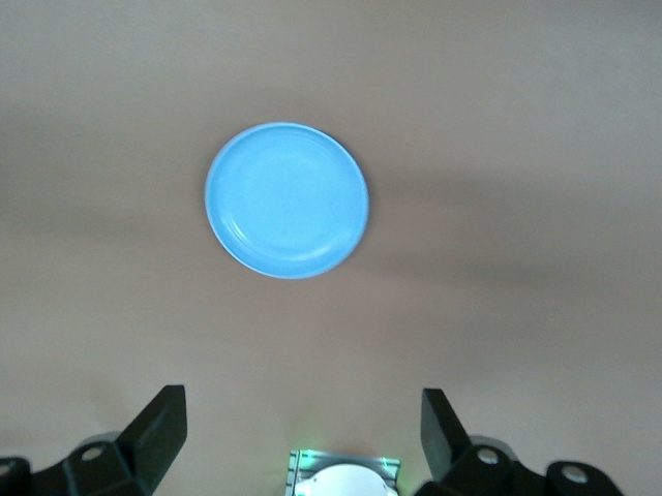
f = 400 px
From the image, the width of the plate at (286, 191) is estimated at 20.1 cm.
